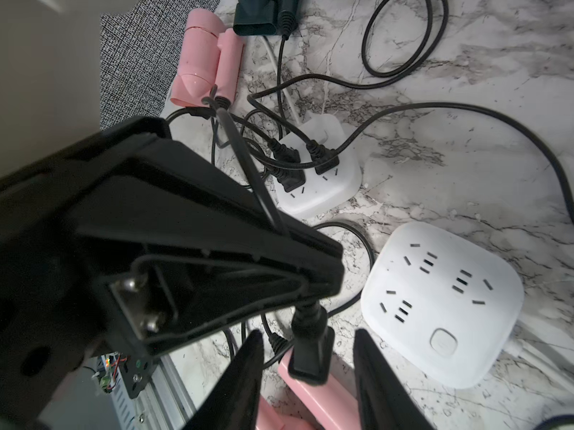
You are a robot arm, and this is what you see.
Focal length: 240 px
### Which of the white socket block at pixel 443,293 and the black plug at pixel 319,153 sits nearer to my fingertips?
The white socket block.

